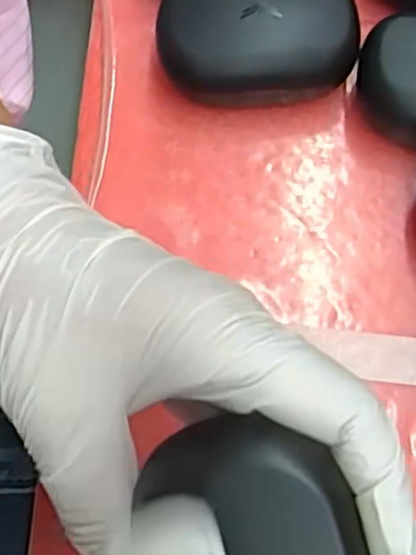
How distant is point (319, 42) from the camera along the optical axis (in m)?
0.290

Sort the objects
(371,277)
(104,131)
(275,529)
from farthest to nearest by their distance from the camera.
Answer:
(104,131) → (371,277) → (275,529)

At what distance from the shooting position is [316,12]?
0.288m

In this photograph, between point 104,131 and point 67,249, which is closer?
point 67,249

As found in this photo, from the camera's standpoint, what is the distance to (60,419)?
0.170 meters

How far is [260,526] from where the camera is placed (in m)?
0.161

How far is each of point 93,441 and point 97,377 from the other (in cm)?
1.6

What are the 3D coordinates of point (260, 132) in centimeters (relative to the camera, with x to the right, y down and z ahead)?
(2.4, -6.5, 30.8)

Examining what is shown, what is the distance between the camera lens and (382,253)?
287 millimetres

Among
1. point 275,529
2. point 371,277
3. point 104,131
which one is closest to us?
point 275,529

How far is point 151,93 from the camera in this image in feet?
1.030

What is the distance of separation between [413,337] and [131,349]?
0.482 feet

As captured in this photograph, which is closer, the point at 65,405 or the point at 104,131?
the point at 65,405

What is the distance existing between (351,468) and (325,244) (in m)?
0.139

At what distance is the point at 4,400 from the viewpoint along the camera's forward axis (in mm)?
175

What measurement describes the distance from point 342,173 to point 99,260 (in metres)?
0.155

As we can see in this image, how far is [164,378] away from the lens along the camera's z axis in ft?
0.552

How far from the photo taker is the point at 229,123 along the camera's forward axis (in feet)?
1.014

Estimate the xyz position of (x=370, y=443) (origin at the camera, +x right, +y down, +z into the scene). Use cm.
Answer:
(3.9, 4.0, 16.1)

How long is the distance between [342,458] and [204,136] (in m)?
0.183

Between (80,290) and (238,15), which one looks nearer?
(80,290)

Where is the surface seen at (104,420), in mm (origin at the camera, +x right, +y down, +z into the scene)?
(-25, 35, 169)

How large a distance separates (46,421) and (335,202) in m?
0.171
